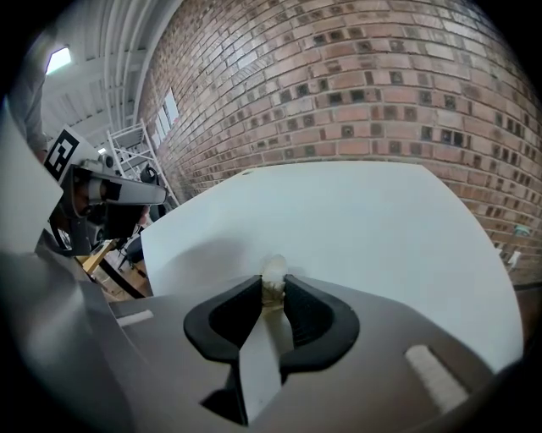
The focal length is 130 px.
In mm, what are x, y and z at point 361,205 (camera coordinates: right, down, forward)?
(153, -14, 194)

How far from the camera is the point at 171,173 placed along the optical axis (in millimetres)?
1558

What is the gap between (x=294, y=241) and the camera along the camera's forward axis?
6.77 inches

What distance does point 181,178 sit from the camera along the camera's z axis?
4.572 feet

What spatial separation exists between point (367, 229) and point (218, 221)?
27.9 cm

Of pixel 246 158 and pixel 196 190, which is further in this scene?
pixel 196 190

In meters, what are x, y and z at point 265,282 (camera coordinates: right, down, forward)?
(-0.006, 0.059, 0.102)

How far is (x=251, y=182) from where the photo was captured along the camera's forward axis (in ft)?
1.485

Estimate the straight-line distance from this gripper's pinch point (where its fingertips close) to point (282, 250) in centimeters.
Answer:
6.1

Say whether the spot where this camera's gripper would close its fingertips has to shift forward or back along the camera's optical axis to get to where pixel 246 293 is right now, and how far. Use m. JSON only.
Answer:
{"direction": "back", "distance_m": 0.026}

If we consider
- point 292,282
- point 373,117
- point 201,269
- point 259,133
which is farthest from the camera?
point 259,133

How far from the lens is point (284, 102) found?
0.420 metres

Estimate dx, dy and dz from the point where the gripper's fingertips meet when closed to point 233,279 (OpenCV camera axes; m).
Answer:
(-0.040, 0.027, 0.036)

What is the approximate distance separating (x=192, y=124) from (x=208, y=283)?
1118 millimetres

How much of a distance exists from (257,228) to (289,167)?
378mm

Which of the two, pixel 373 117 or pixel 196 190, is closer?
pixel 373 117

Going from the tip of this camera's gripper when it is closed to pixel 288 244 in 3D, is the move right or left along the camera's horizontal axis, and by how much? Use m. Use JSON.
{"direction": "right", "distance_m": 0.029}

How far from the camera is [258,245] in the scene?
0.182m

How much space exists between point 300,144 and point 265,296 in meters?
0.550

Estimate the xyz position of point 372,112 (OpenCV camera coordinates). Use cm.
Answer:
(32.8, -33.2, 28.8)

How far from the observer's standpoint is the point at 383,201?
186mm

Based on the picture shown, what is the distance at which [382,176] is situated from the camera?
0.262m

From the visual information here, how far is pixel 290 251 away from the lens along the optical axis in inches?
6.25

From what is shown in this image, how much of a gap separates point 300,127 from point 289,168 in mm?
180

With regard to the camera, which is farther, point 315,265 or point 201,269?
point 201,269

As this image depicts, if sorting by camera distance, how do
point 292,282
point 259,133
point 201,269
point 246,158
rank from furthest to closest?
1. point 246,158
2. point 259,133
3. point 201,269
4. point 292,282

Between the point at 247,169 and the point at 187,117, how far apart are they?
0.723 meters
